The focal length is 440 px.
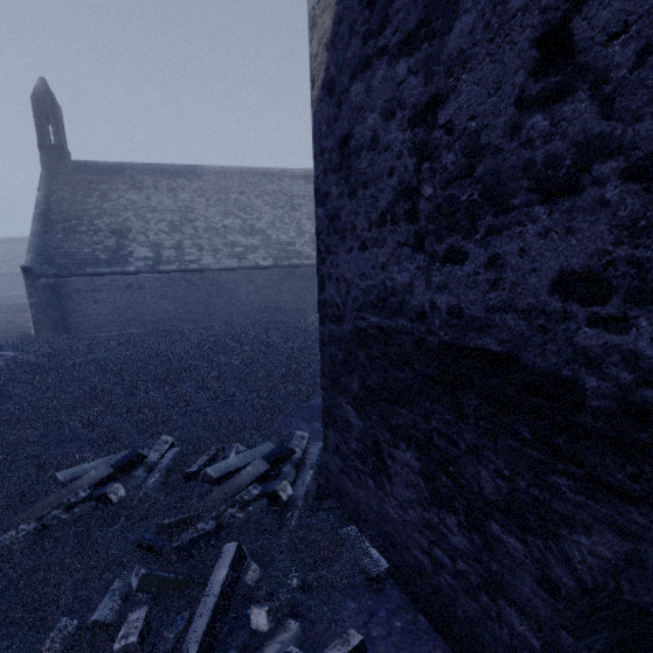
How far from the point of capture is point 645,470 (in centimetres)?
179

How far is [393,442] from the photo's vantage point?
145 inches

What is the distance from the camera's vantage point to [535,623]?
7.83 feet

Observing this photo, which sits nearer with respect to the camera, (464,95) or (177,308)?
(464,95)

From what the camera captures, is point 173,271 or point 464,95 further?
point 173,271

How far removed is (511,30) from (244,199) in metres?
26.4

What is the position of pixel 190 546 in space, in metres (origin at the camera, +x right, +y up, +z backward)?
(-1.24, -2.03, -3.80)

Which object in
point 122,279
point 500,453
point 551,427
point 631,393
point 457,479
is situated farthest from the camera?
point 122,279

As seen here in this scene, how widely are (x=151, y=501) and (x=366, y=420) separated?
2.72 m

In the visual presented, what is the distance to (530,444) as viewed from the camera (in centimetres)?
233

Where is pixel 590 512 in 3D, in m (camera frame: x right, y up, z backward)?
(1.25, -0.89, -2.03)

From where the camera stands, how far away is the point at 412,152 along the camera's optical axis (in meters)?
3.13

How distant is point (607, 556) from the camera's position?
1966mm

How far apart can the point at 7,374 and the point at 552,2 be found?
44.1 feet

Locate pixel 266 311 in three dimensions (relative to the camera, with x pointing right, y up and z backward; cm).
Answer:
(-336, 73, -2443)

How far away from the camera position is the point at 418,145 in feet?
10.1

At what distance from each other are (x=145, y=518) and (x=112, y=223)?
22.1 m

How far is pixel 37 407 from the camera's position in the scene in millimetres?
8187

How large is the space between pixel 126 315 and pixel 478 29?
72.9 ft

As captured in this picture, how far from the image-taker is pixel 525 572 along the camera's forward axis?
7.99ft

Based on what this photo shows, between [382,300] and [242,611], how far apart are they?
2855mm

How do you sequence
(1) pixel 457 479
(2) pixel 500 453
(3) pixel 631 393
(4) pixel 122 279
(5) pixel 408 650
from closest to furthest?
(3) pixel 631 393 < (2) pixel 500 453 < (1) pixel 457 479 < (5) pixel 408 650 < (4) pixel 122 279
